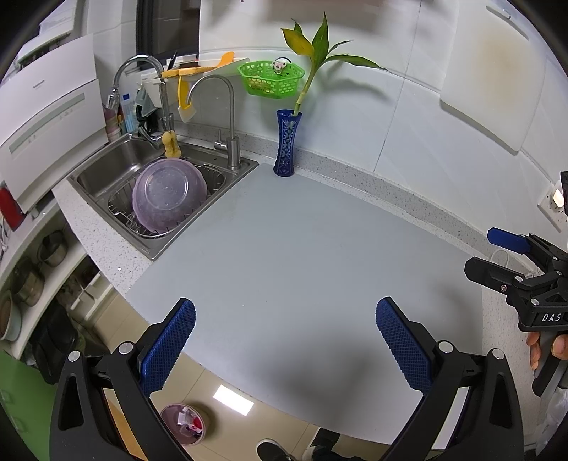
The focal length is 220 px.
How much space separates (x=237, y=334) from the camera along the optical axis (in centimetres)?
30.4

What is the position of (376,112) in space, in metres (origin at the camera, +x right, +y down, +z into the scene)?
(0.208, -0.295, 0.409)

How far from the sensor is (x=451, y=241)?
483mm

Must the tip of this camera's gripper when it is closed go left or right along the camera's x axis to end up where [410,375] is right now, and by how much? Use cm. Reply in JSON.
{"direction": "right", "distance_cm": 5.2}

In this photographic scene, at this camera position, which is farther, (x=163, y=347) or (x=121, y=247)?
(x=121, y=247)

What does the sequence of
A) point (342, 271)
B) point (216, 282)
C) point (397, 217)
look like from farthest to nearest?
point (397, 217), point (342, 271), point (216, 282)

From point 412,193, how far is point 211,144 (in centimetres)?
65.0

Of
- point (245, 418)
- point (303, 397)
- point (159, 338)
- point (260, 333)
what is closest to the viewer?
point (159, 338)

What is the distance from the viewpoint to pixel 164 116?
535 mm

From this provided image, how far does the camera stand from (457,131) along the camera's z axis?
0.329 m

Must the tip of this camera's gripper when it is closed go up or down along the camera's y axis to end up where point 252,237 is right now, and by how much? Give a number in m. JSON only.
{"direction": "up", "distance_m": 0.041}

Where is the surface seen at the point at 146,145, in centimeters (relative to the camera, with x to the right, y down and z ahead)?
(-59.9, -40.6, 73.2)

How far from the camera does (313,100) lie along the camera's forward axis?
45.9cm

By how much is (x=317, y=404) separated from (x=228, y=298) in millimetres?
219

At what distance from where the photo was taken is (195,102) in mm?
599

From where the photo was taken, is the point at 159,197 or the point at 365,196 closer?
the point at 159,197

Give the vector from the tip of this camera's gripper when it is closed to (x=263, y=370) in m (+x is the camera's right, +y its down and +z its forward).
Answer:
(-0.032, 0.152, 0.143)

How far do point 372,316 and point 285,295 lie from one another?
15.8 centimetres

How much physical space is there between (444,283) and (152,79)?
91.3 centimetres

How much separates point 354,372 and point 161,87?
830mm

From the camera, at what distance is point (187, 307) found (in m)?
0.095

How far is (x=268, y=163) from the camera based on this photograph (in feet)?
2.008

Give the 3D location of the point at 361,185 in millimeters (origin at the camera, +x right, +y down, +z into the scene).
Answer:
(204, -148, 551)

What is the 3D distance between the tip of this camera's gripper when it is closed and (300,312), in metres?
0.225

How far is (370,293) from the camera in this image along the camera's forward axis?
1.215 feet

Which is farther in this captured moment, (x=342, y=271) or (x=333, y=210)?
(x=333, y=210)

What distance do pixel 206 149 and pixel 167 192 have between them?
0.278 metres
